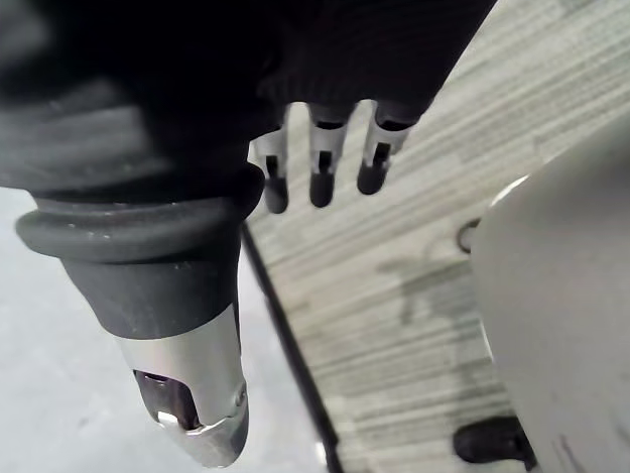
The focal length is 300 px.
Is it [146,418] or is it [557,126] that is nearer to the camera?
[146,418]

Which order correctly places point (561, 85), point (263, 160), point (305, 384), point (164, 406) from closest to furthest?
1. point (164, 406)
2. point (263, 160)
3. point (561, 85)
4. point (305, 384)

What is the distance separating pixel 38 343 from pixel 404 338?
53.3cm

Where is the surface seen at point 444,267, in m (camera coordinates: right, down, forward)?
(0.229, 0.056, 0.542)

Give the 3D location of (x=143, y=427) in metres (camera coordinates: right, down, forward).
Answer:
(-0.203, 0.226, 0.342)

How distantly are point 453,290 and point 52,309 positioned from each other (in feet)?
1.88

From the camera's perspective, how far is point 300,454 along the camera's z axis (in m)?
0.54

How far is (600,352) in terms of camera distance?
0.328 feet

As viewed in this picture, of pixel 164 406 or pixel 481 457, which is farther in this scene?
pixel 481 457

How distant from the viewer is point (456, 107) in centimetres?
54.2

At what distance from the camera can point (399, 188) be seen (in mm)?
578

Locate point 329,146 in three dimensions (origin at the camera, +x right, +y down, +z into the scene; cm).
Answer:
(0.7, -4.7, 16.0)

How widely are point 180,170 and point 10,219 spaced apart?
419 mm

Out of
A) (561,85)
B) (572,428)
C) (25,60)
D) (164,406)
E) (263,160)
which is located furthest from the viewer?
(561,85)

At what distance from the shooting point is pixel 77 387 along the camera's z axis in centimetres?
30.6

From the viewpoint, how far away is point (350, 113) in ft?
0.46

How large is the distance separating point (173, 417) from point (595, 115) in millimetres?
641

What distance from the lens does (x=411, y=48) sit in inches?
2.94

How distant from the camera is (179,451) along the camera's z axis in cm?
36.3

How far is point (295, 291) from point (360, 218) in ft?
0.71

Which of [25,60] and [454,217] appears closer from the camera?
[25,60]

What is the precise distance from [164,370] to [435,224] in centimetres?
55.1

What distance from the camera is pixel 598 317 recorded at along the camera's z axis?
106 mm
